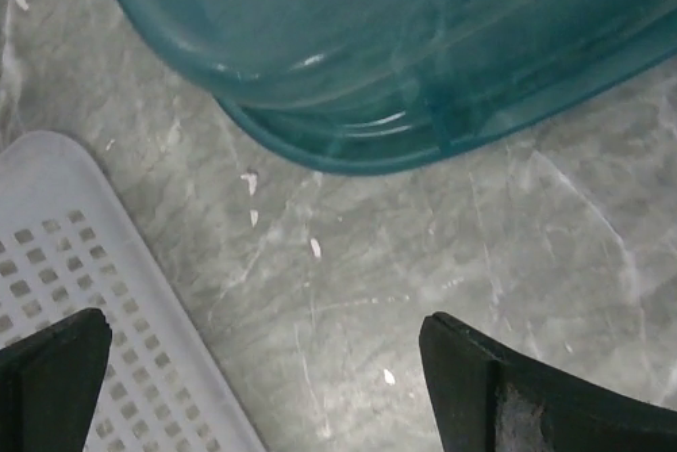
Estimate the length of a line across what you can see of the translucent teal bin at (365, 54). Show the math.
True span: about 19.0 cm
Edge pixels: (160, 55), (668, 55)
Apparent span = 668 - 160 = 508 px
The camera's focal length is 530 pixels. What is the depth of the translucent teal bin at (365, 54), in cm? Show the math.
Depth = focal length * true span / apparent span = 530 * 19.0 / 508 = 19.8 cm
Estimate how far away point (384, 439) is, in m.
0.249
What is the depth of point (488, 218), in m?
0.200
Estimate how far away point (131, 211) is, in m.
0.269
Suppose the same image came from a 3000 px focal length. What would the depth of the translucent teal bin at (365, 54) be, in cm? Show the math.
Depth = focal length * true span / apparent span = 3000 * 19.0 / 508 = 112.2 cm
